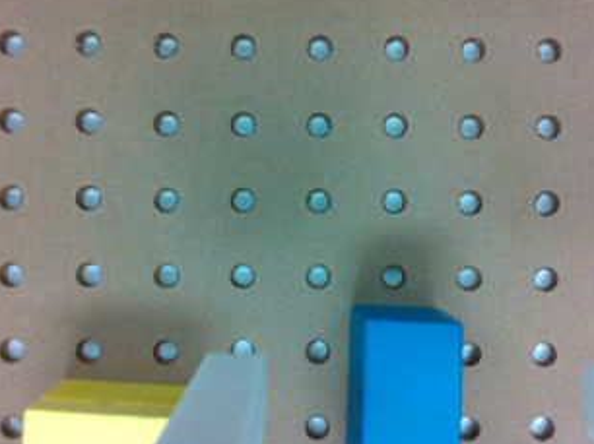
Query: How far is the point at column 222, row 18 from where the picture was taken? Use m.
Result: 0.193 metres
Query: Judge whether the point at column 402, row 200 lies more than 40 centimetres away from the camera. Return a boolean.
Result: False
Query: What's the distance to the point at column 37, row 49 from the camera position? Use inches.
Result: 7.5 inches
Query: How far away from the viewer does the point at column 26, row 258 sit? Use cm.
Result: 19.3 centimetres
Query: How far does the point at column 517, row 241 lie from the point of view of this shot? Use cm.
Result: 19.6 centimetres
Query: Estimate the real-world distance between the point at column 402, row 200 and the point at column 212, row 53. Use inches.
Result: 3.1 inches
